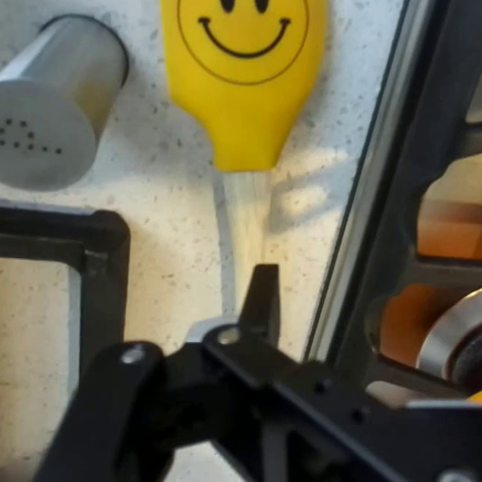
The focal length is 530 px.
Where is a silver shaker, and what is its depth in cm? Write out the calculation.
Position in the image: (43, 106)
Opposite edges: (10, 61), (97, 153)
Apparent size = √((97 - 10)² + (153 - 61)²) = 127 px
True size ≈ 3.4 cm
Distance from the camera = focal length · true size / apparent size = 530 · 3.4 / 127 = 14.2 cm
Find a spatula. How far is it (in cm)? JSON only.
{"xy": [246, 69], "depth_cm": 20.6}
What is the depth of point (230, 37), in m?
0.20
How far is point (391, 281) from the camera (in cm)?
24.3
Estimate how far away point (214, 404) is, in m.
0.12
